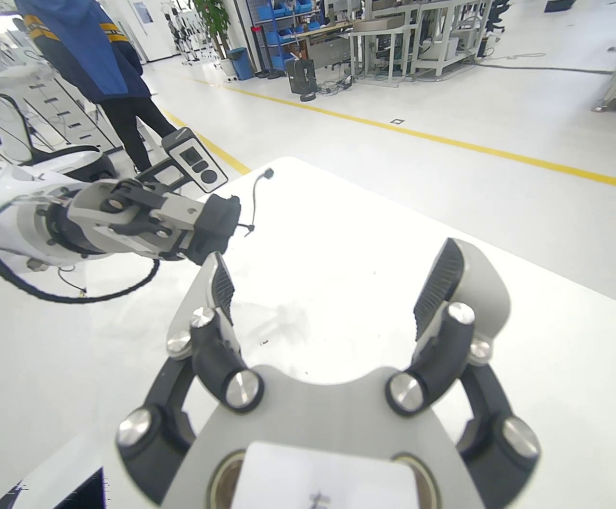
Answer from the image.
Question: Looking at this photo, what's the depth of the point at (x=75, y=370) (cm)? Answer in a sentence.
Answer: From where the picture was taken, the point at (x=75, y=370) is about 108.9 cm away.

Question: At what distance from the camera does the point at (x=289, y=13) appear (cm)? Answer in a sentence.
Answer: The point at (x=289, y=13) appears at a camera distance of 376.6 cm.

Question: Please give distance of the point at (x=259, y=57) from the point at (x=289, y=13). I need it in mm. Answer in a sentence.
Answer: The straight-line distance between the point at (x=259, y=57) and the point at (x=289, y=13) is 950 mm.

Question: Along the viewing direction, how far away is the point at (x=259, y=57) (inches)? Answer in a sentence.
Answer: The point at (x=259, y=57) appears at a camera distance of 170.1 in.

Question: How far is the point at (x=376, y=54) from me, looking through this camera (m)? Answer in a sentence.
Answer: The point at (x=376, y=54) has a depth from the camera of 3.638 m.

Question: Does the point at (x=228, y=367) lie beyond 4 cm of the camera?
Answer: yes

